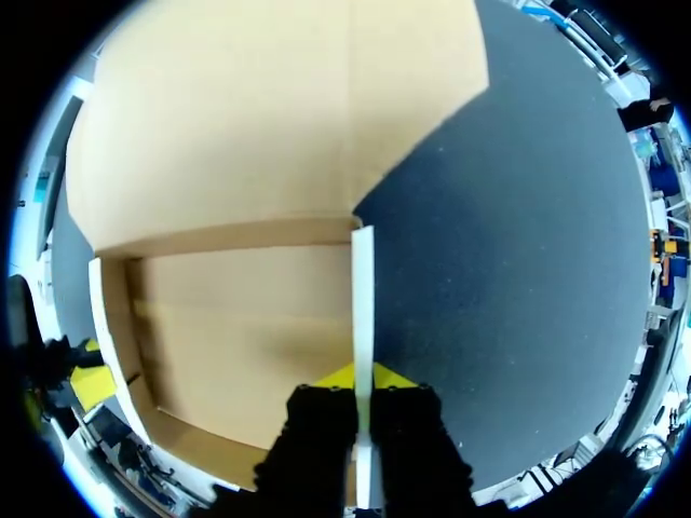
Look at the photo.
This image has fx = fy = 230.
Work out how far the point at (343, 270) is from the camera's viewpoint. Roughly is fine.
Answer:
About 11 cm
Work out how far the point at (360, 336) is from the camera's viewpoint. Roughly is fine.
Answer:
About 7 cm
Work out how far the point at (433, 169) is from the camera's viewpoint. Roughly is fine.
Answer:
About 10 cm
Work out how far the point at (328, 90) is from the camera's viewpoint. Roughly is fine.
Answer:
About 10 cm
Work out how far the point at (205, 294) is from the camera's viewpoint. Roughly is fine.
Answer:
About 11 cm
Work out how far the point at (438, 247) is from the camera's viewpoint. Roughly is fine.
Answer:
About 11 cm
